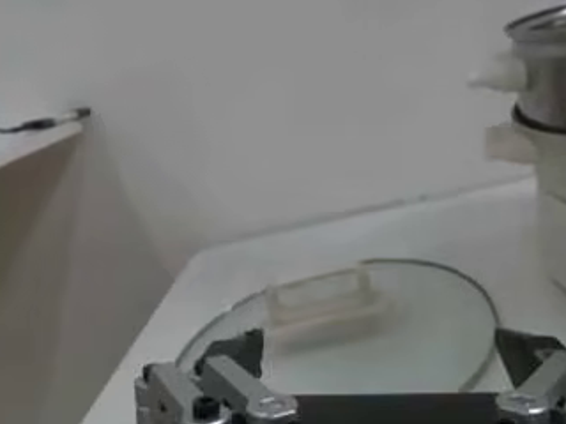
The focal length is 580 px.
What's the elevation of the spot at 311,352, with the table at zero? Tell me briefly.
Measured up from the table, the spot at 311,352 is at 0.0 cm.
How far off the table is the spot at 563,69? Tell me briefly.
The spot at 563,69 is 19.2 cm above the table.
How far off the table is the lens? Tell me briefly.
The lens's height over the table is 26.9 cm.
